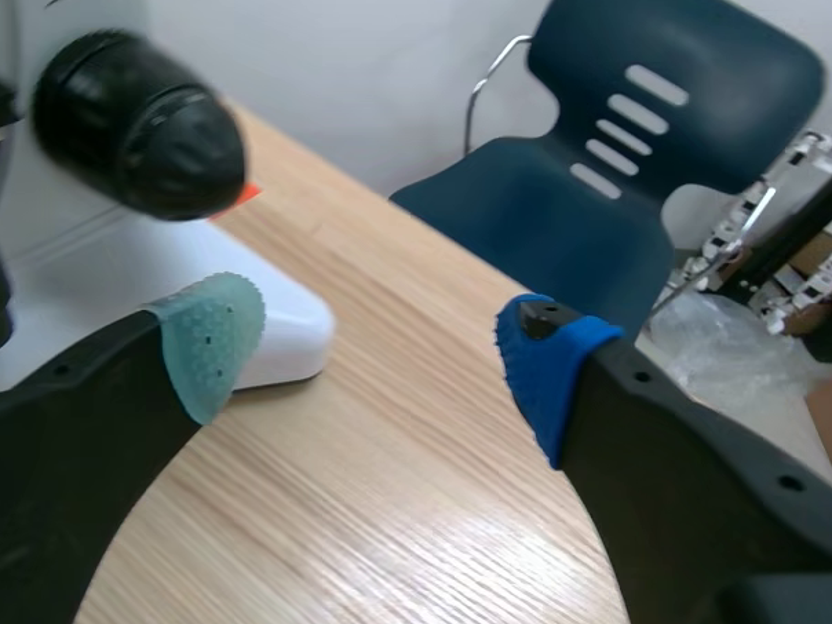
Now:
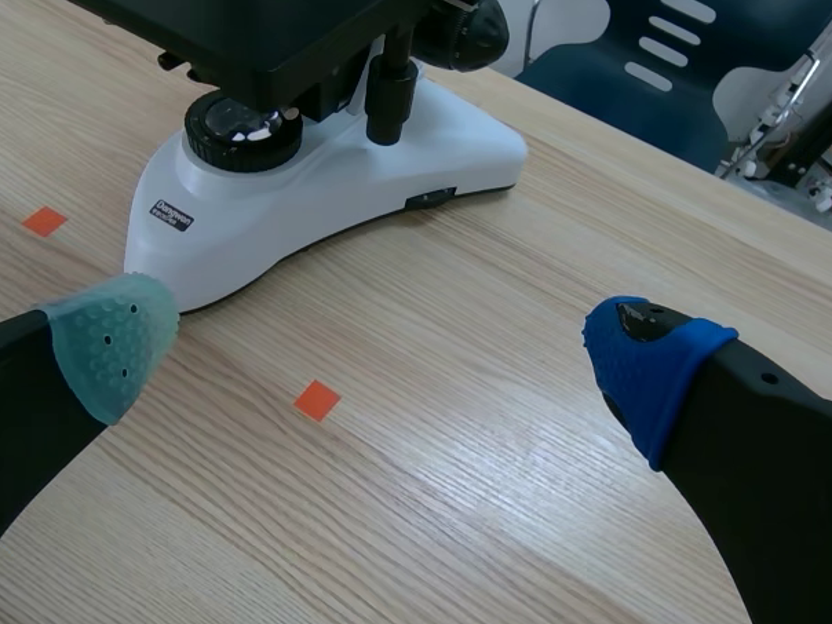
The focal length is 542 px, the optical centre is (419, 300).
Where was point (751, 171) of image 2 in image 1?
[703, 285]
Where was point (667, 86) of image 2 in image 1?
[615, 193]
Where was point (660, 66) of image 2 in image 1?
[608, 172]
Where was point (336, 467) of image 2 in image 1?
out of view
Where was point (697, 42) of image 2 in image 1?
[648, 151]
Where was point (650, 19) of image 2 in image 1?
[598, 123]
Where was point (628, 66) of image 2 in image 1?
[574, 168]
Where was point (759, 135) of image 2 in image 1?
[712, 249]
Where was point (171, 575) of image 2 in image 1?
out of view
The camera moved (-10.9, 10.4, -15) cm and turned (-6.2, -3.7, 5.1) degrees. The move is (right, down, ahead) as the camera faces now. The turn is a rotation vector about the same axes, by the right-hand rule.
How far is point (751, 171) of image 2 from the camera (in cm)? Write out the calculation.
In image 1: (703, 285)
Lens distortion: small
With the camera's turn undone = (703, 285) rotated by (6.2, 3.7, -5.1) degrees = (748, 196)
Parallax in y = 196 - 171 = 25 px
Pixels from centre = 196 - 300 = -104 px
Depth = (focal length × move down - pixels from centre × move ahead) / parallax = (542 × 10.4 - (-104) × (-15)) / 25 = (5636.8 - 1560) / 25 = 4076.8 / 25 = 163.1 cm
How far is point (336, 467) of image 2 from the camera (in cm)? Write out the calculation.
In image 1: out of view, so can't triangulate
Depth by eye ≈ 28.9 cm
